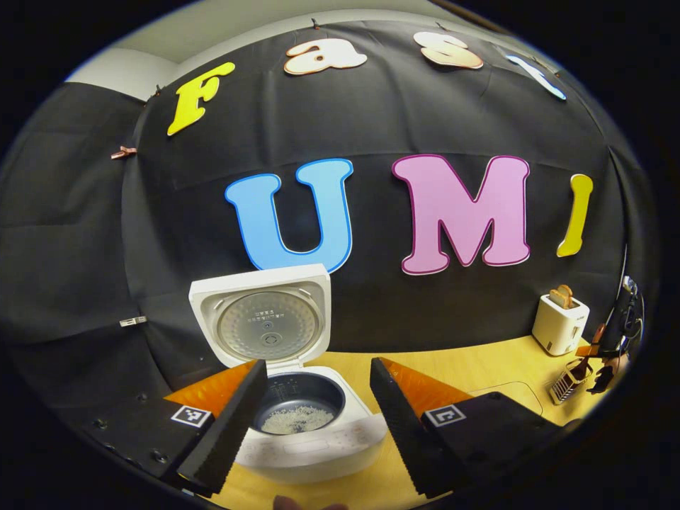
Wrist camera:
The direct distance between the table located at (475, 367) and the spot at (160, 125) works out to 141.4 cm.
The spot at (342, 299) is at a depth of 58.2 cm.
The scene depth at the table located at (475, 367) is 50.5 cm.
